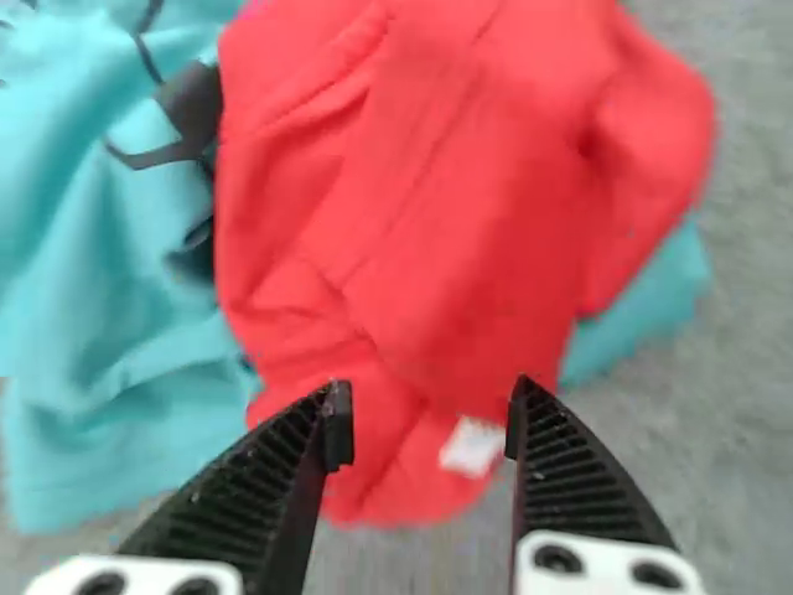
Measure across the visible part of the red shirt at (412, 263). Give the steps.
Actual size ≈ 11.7 cm
Endpoints: (216, 263), (646, 263)
Size in pixels = 646 - 216 = 430 px
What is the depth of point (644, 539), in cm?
7.7
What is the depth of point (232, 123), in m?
0.13
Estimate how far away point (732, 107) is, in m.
0.17
